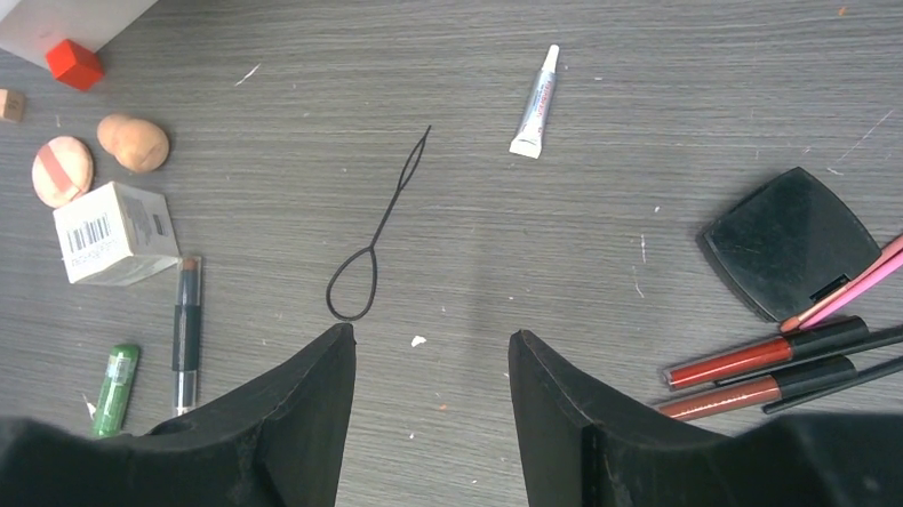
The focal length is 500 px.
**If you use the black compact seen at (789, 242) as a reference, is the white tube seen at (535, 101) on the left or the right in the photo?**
left

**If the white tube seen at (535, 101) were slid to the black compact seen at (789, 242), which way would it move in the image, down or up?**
down

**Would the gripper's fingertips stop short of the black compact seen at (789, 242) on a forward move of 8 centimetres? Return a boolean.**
true

